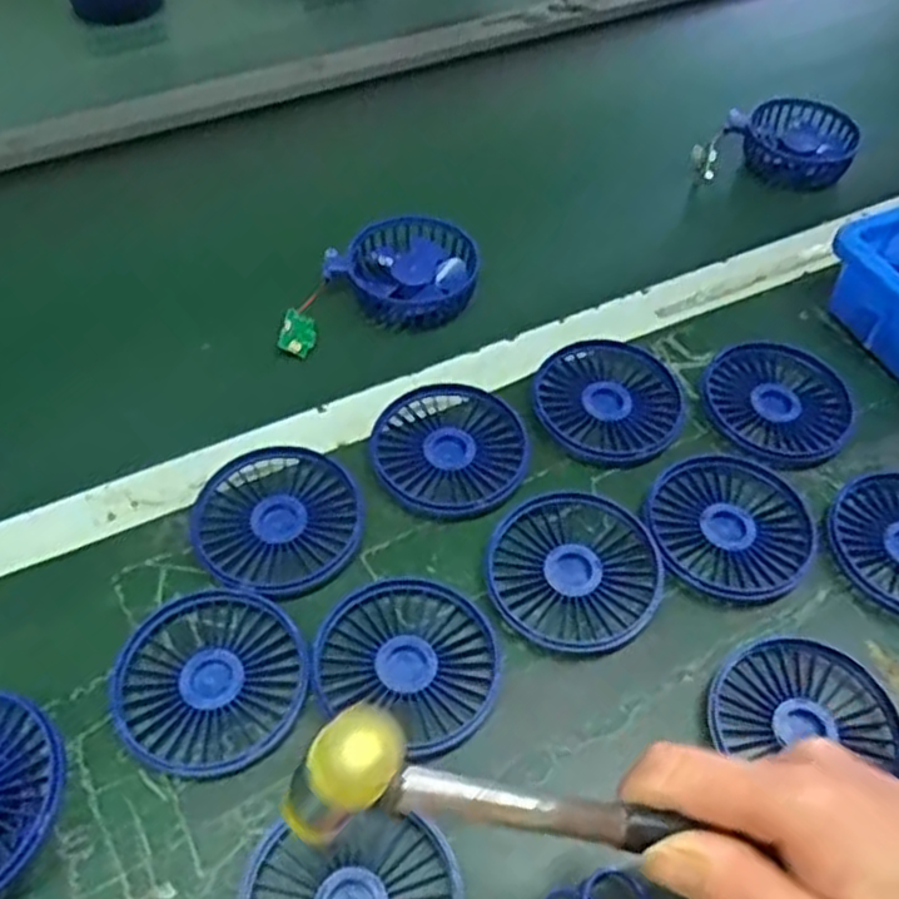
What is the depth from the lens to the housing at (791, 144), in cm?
71.3
